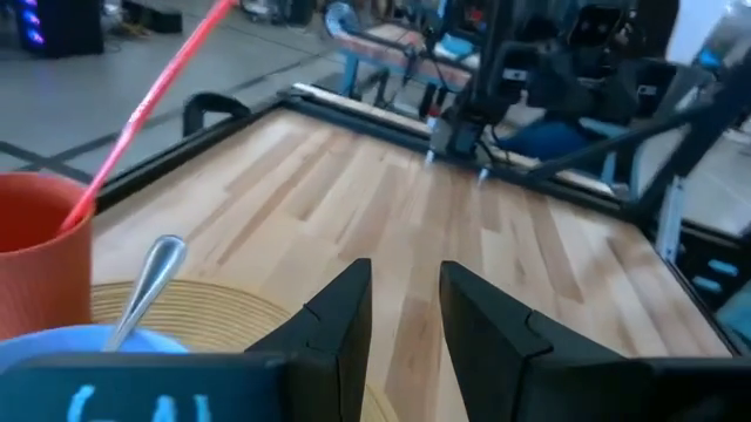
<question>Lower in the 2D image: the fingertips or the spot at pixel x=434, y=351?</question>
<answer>the spot at pixel x=434, y=351</answer>
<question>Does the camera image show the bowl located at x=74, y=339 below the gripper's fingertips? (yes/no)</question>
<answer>yes</answer>
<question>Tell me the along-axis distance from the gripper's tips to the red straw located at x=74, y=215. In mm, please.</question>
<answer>approx. 120 millimetres</answer>
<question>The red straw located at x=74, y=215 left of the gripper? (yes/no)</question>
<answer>yes</answer>
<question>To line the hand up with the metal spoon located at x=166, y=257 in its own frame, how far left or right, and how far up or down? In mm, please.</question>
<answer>left: 138 millimetres / down: 46 millimetres</answer>
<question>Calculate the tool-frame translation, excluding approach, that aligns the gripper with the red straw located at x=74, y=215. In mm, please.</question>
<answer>left: 198 millimetres / down: 24 millimetres</answer>
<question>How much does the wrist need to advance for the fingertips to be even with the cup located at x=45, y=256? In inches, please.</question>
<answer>approx. 3.3 inches</answer>
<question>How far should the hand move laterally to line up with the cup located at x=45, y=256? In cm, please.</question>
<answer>left: 18.9 centimetres</answer>
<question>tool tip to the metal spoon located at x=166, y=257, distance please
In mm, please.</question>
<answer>approx. 181 millimetres</answer>
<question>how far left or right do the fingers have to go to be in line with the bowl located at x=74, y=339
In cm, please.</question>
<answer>left: 16.9 centimetres</answer>
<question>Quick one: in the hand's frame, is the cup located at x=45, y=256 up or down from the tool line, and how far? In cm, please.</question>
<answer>down: 3.4 centimetres</answer>
